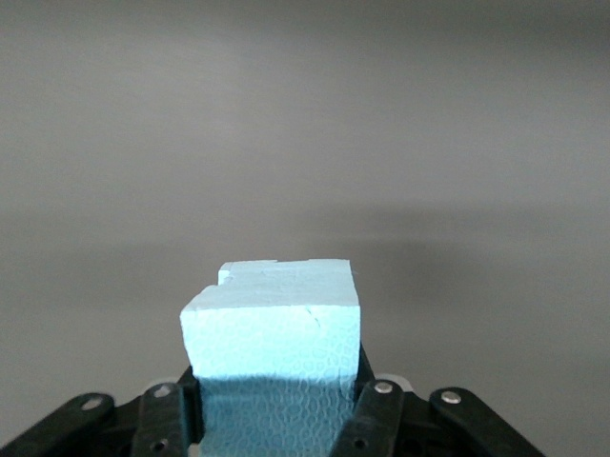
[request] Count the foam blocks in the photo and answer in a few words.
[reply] One foam block
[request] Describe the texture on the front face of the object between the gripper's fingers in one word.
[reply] Bumpy
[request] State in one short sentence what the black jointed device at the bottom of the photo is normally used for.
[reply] It is used for gripping and holding objects.
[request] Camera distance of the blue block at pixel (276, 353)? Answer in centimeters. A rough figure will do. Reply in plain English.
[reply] Measured from the camera, the blue block at pixel (276, 353) is 12 cm away.
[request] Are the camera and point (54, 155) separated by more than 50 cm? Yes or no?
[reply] No
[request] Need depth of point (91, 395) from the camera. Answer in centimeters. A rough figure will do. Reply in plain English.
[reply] The distance between the lens and point (91, 395) is 11 cm.
